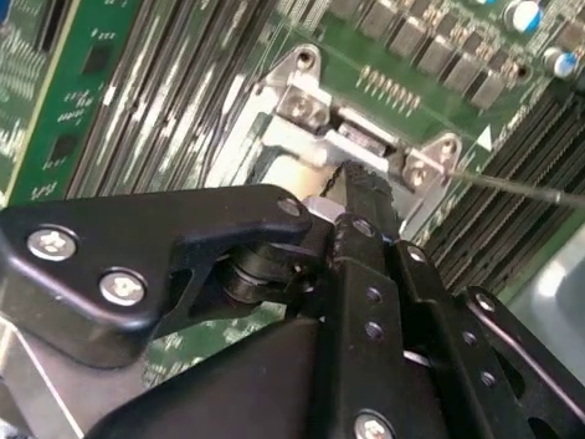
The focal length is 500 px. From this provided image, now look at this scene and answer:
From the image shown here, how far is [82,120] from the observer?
153 mm

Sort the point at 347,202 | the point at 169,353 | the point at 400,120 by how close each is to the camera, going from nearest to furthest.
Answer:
1. the point at 347,202
2. the point at 400,120
3. the point at 169,353

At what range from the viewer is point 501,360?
0.105m

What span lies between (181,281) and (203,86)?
0.082m

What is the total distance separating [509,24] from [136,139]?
0.403 ft

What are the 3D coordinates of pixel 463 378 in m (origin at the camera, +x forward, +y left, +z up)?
(0.080, -0.028, -0.026)

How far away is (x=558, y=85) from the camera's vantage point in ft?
0.496

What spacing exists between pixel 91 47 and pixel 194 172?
52mm

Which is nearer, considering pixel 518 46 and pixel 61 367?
pixel 61 367

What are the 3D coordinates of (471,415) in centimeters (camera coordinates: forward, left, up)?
(7.3, -2.7, -3.0)

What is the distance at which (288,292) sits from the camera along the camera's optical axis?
11.3 cm

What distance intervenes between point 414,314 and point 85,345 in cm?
6.5

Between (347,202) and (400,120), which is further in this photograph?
(400,120)

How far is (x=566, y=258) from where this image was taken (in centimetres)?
18.0

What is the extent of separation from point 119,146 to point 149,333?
4.37 inches

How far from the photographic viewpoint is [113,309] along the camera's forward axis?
66 mm

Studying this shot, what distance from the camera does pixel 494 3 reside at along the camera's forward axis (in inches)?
5.63

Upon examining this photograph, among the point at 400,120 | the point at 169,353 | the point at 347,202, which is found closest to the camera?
the point at 347,202

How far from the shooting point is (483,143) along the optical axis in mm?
164

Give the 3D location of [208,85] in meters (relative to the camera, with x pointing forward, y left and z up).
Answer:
(0.157, 0.026, 0.042)

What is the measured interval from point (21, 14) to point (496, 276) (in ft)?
0.604

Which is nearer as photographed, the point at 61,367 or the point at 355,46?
the point at 61,367

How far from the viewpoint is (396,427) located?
0.209 ft
